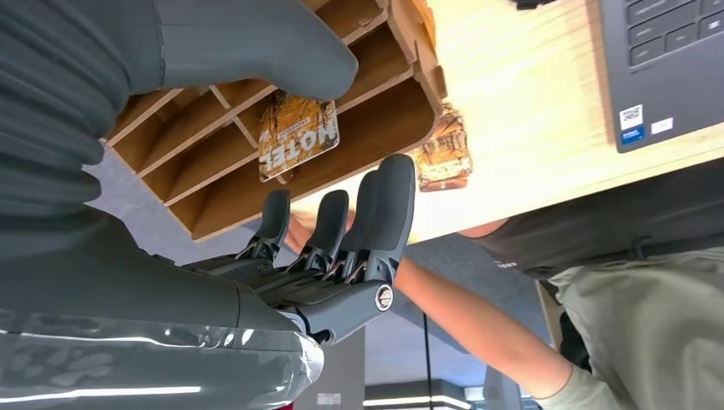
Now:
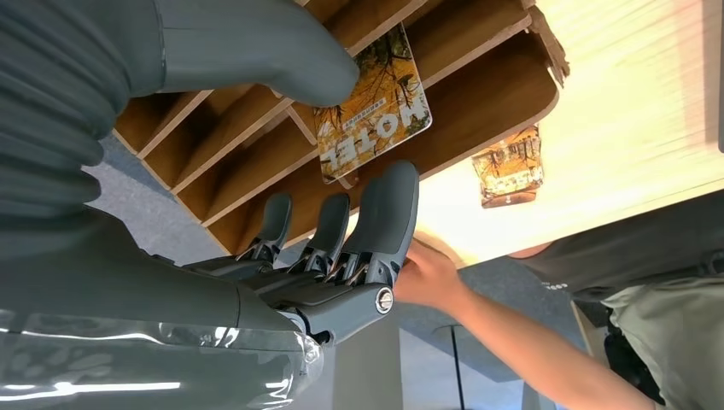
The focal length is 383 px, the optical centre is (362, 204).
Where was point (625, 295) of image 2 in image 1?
[567, 275]
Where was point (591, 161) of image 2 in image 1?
[513, 154]
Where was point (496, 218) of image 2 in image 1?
[434, 200]
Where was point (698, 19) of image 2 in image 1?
[588, 39]
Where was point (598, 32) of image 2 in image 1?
[507, 44]
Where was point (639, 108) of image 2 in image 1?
[549, 111]
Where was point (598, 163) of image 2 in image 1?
[519, 156]
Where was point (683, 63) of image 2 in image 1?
[581, 75]
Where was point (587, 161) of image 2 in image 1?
[510, 154]
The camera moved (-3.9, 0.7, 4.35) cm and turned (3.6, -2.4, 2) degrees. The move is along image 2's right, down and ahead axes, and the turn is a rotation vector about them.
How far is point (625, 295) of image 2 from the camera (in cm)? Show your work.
In image 1: (567, 275)
Lens distortion: small
Corrected for the turn = (567, 275) rotated by (-3.6, 2.4, -2) degrees = (594, 294)
Shift in x = 594 - 625 = -31 px
Pixels from centre = 594 - 362 = 232 px
Depth = (focal length * move right - pixels from centre * move ahead) / shift = (383 * (-3.9) - 232 * 4.35) / (-31) = (-1493.7 - 1009.2) / (-31) = -2502.9 / (-31) = 80.7 cm
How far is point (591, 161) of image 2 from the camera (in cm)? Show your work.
In image 1: (513, 154)
Lens distortion: small
Corrected for the turn = (513, 154) rotated by (-3.6, 2.4, -2) degrees = (529, 172)
Shift in x = 529 - 591 = -62 px
Pixels from centre = 529 - 362 = 167 px
Depth = (focal length * move right - pixels from centre * move ahead) / shift = (383 * (-3.9) - 167 * 4.35) / (-62) = (-1493.7 - 726.45) / (-62) = -2220.15 / (-62) = 35.8 cm
